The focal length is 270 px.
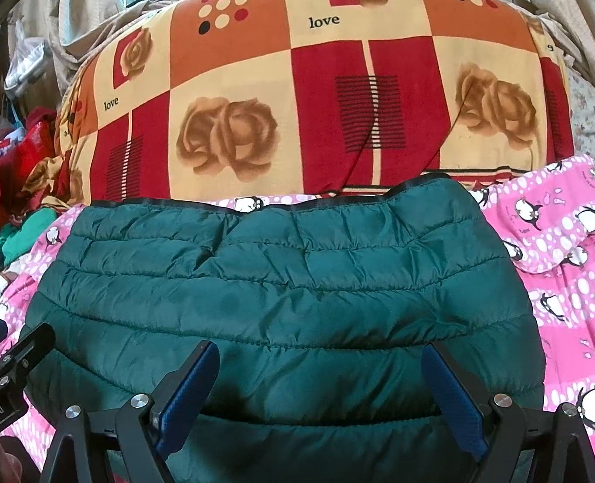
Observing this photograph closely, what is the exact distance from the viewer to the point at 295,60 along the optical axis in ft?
1.30

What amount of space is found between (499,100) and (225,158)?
52.8 cm

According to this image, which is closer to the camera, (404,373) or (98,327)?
(404,373)

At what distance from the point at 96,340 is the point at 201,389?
0.373ft

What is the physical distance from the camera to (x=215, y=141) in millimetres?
449

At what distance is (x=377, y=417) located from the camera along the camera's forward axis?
0.330ft

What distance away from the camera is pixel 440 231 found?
0.595 ft

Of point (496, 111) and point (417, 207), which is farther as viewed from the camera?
point (496, 111)

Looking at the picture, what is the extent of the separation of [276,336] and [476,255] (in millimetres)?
145

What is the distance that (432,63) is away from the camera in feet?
1.17

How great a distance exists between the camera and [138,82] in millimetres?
459

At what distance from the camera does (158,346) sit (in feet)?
0.42

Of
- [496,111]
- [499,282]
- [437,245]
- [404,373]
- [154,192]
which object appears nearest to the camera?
[404,373]

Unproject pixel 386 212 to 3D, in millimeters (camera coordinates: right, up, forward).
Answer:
(75, 26, 221)

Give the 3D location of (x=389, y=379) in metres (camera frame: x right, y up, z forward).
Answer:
(0.044, -0.066, 0.112)

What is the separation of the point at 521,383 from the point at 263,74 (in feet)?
1.73

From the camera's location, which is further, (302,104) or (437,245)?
(302,104)

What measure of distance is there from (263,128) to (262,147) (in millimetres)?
34

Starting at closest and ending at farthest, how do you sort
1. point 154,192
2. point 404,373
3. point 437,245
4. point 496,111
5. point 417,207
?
point 404,373 → point 437,245 → point 417,207 → point 496,111 → point 154,192

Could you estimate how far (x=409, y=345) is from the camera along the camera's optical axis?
13.2 cm

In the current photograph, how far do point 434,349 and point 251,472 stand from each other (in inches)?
3.89

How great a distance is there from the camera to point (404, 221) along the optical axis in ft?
0.67

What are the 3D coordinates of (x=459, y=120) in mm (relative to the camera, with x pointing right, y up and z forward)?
(279, 225, 379)
